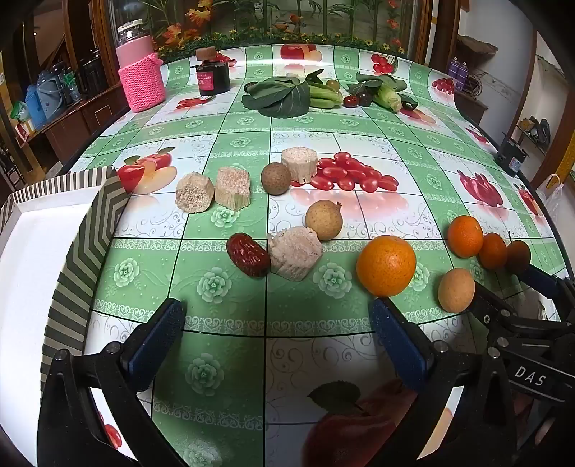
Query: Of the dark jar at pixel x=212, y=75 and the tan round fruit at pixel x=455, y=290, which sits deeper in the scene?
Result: the dark jar
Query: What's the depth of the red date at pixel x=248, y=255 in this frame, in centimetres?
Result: 11.6 cm
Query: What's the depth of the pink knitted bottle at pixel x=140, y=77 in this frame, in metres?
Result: 0.255 m
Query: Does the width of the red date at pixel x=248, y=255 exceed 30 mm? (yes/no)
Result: no
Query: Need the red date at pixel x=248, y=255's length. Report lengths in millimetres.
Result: 29 mm
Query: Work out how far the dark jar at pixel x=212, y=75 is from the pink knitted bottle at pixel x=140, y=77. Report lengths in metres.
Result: 0.133 m
